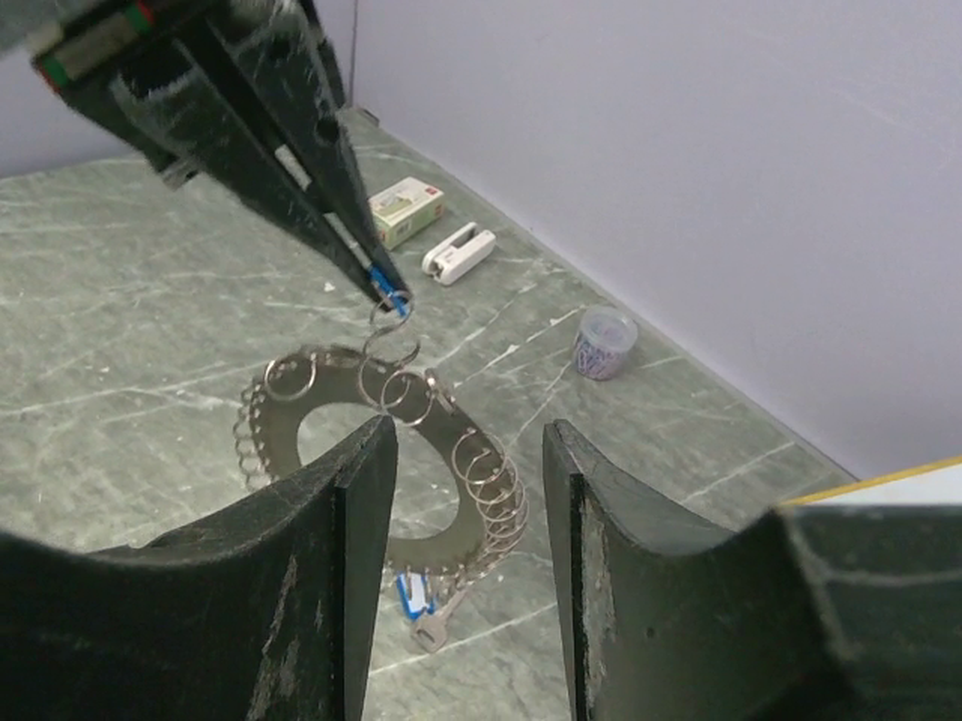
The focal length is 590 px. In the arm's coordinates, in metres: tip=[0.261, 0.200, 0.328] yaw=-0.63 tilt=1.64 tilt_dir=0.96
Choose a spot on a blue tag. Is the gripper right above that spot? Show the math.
Blue tag: at (415, 601)
Where the gripper would land: (380, 719)
Offset right in the picture ≈ 0.015 m
Offset up in the picture ≈ 0.076 m
Picture right, in the arm's axes = (cos(yaw), sin(yaw)) = (cos(-0.63), sin(-0.63)) = (0.808, -0.589)
Picture up, in the arm's axes = (-sin(yaw), cos(yaw)) = (0.589, 0.808)
Move = offset right × picture right + offset up × picture up = 0.015 × (0.808, -0.589) + 0.076 × (0.589, 0.808) = (0.057, 0.053) m
Target = tip + move = (0.261, 0.200) + (0.057, 0.053) = (0.318, 0.253) m
Distance to move = √(0.057² + 0.053²) = 0.078 m
Lined up (within 0.02 m)? 0.078 ≥ 0.02, so no
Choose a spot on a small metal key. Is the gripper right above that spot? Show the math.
Small metal key: at (429, 630)
Where the gripper would land: (380, 719)
Offset right in the picture ≈ 0.027 m
Offset up in the picture ≈ 0.058 m
Picture right, in the arm's axes = (cos(yaw), sin(yaw)) = (cos(-0.63), sin(-0.63)) = (0.808, -0.589)
Picture up, in the arm's axes = (-sin(yaw), cos(yaw)) = (0.589, 0.808)
Move = offset right × picture right + offset up × picture up = 0.027 × (0.808, -0.589) + 0.058 × (0.589, 0.808) = (0.056, 0.031) m
Target = tip + move = (0.261, 0.200) + (0.056, 0.031) = (0.317, 0.231) m
Distance to move = √(0.056² + 0.031²) = 0.064 m
Lined up (within 0.02 m)? 0.064 ≥ 0.02, so no
